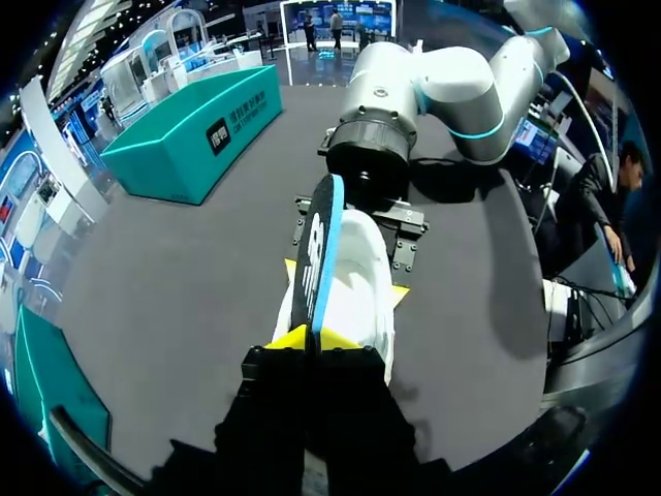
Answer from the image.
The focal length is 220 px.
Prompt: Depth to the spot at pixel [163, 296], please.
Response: It's roughly 9.6 in from the lens.

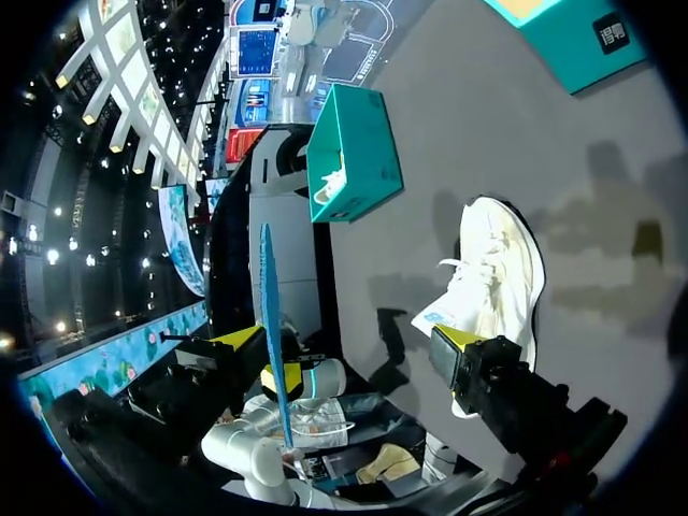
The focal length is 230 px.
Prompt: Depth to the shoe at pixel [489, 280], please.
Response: It's roughly 8.5 in from the lens.

